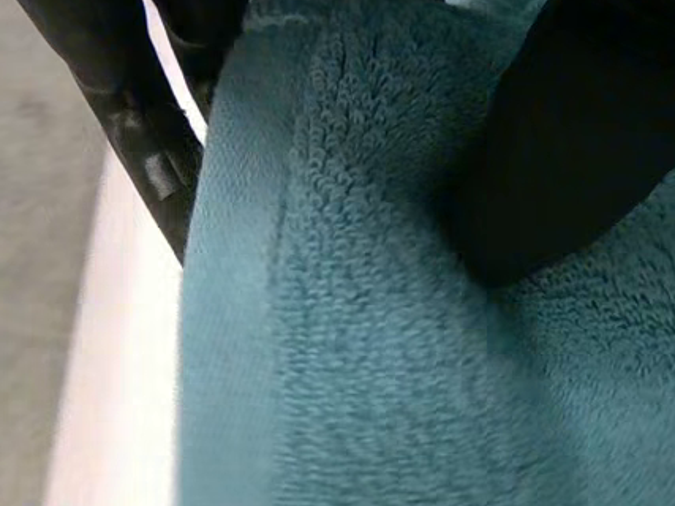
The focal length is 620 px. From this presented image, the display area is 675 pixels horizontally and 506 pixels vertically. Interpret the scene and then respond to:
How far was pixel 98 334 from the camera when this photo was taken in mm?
537

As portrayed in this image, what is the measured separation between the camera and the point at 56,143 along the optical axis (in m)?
0.627

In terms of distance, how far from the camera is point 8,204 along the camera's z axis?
1.925ft

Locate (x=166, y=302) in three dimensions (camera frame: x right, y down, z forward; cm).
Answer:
(-12.1, 3.6, 45.4)

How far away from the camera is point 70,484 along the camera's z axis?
1.622ft

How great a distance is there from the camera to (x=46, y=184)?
611 millimetres

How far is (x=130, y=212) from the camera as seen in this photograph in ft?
1.848

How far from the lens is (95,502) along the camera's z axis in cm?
44.6

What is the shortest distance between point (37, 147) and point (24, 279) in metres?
0.129

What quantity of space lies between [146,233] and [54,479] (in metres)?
0.220

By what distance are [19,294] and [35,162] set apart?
0.425 feet

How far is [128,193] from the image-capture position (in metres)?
0.578

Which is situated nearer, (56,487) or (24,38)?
(56,487)

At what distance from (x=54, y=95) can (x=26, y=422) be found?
315mm

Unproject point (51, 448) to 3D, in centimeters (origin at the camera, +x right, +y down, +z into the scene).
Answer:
(-24.7, 17.0, 54.7)

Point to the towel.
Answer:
(512, 453)
